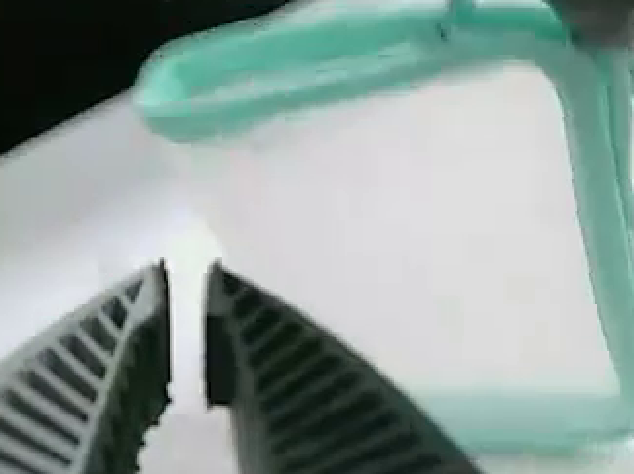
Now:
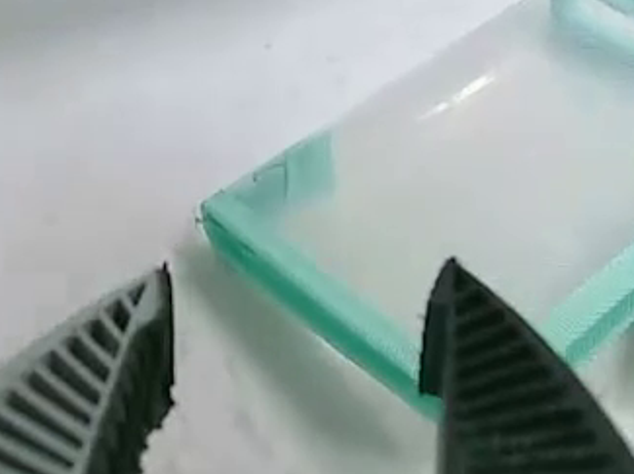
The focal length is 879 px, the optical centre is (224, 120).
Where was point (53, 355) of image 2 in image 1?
on the gripper
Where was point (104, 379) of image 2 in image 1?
on the gripper
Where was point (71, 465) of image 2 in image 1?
on the gripper
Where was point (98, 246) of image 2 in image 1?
hidden
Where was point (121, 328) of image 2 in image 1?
on the gripper
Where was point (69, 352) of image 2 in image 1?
on the gripper
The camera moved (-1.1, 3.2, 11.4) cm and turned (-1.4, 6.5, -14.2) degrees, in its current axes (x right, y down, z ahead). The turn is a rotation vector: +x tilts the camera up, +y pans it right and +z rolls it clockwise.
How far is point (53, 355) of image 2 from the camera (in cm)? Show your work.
Same point in image 1: it moves with the camera, so can't triangulate
Estimated depth ~ 10.7 cm
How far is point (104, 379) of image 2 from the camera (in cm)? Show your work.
Same point in image 1: it moves with the camera, so can't triangulate
Estimated depth ~ 10.7 cm
